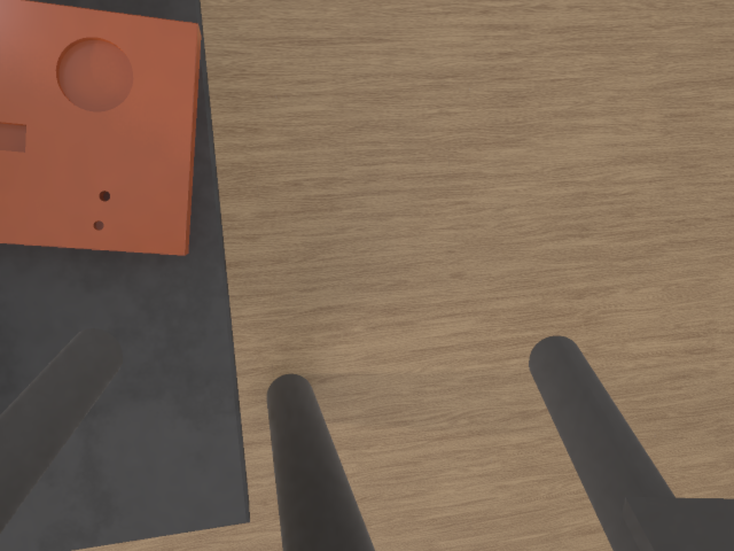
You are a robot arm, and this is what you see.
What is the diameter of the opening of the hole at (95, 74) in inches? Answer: Approx. 1.6 inches.
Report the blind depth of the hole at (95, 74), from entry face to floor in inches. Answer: Approx. 0.2 inches.
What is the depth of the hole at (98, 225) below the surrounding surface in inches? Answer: Approx. 0.2 inches.
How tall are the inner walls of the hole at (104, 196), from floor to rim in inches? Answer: Approx. 0.4 inches.
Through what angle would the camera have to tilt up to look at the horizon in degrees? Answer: Approx. 78 deg.
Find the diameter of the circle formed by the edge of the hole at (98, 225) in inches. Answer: Approx. 0.2 inches.
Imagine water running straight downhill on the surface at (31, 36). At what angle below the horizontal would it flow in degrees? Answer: Approx. 0 deg.
